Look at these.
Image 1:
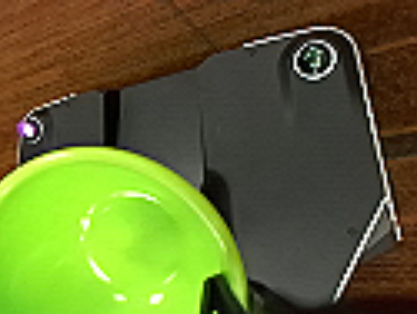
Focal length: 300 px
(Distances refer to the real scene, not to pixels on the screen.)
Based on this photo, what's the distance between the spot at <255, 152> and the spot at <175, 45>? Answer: 37.6 cm
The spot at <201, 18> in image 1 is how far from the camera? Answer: 68.3 cm
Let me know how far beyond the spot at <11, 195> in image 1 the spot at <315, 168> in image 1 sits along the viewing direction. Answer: 27.2 cm
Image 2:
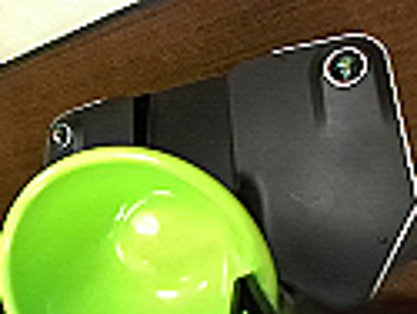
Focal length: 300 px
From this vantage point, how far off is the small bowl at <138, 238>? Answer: 16.7 cm
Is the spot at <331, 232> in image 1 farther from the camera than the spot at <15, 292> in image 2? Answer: yes
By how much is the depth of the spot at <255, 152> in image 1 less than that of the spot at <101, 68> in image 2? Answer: 40.6 cm
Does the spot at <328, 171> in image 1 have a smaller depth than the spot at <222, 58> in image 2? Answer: yes
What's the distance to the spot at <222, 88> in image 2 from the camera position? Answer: 55.4 cm
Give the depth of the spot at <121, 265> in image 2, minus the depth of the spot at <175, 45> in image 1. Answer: -51.5 cm
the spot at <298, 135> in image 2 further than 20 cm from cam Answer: yes
